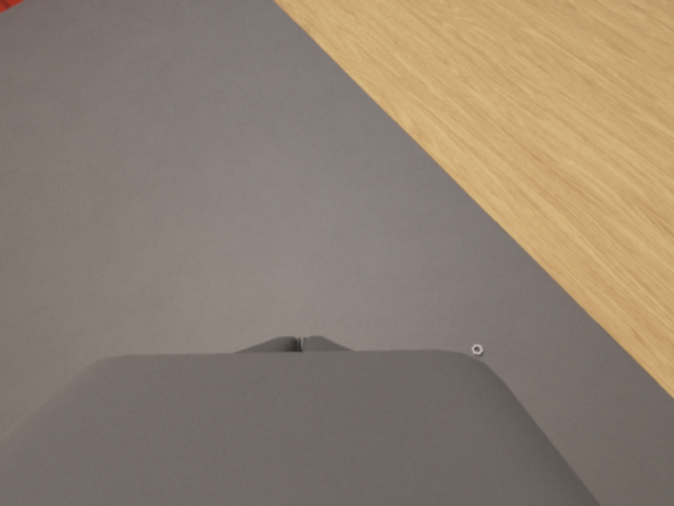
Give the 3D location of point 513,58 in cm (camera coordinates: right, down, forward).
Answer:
(65.0, -71.6, 159.0)

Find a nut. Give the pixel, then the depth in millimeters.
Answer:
[477,346], 446 millimeters

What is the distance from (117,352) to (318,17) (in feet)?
5.831

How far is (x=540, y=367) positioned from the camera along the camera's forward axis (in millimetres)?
433

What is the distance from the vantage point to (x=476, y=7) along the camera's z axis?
1.736 m

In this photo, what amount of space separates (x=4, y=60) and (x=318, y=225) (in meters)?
0.735

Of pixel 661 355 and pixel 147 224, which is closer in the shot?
pixel 147 224

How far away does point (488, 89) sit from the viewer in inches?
60.92

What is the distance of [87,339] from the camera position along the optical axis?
1.733 ft

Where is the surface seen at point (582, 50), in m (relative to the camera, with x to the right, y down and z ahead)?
(0.886, -0.731, 1.555)

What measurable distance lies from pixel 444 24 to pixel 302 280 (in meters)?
1.604

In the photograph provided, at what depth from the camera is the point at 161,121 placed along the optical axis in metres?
0.673

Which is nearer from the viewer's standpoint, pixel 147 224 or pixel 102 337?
pixel 102 337

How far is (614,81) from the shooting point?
4.833ft

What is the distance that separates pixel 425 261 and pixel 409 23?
158.5 cm

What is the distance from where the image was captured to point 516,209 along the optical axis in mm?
1327

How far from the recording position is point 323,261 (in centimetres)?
52.2

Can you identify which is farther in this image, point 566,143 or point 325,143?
point 566,143
